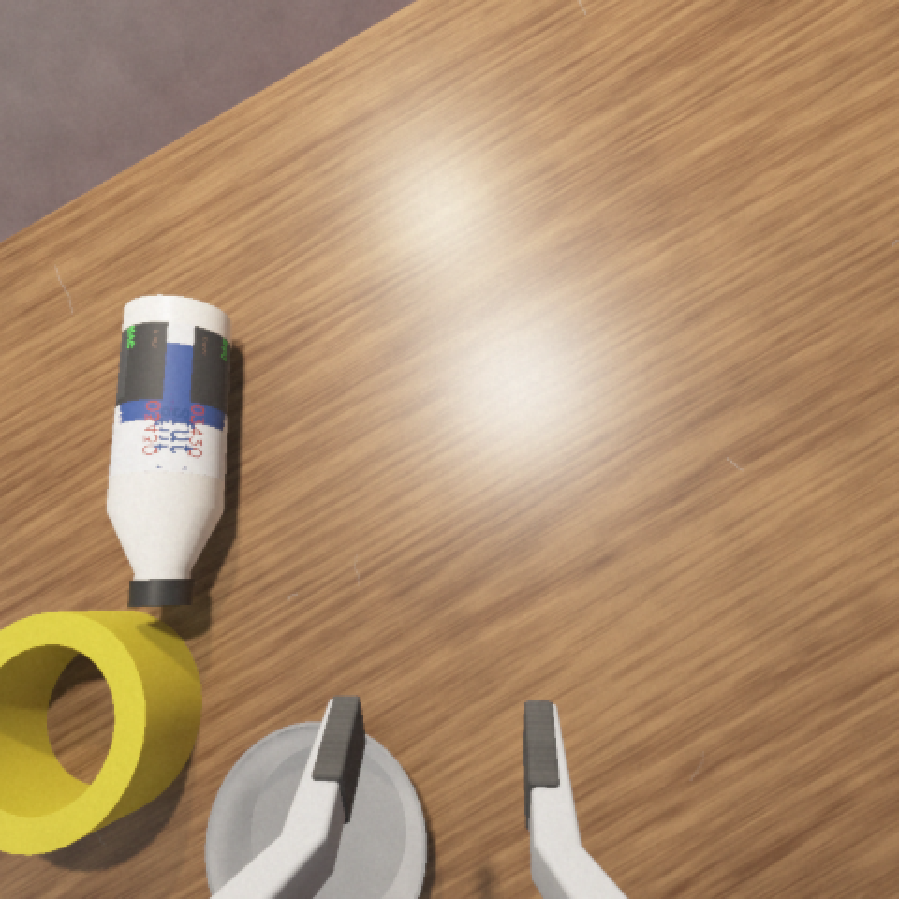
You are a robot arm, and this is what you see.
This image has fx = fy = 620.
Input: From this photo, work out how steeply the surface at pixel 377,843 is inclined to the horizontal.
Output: 0°
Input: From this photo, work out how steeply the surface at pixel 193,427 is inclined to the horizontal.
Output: 55°
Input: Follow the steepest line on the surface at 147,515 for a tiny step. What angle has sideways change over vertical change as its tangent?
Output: 62°
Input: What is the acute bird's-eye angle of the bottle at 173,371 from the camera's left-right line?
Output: 88°
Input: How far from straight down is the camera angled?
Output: 16°
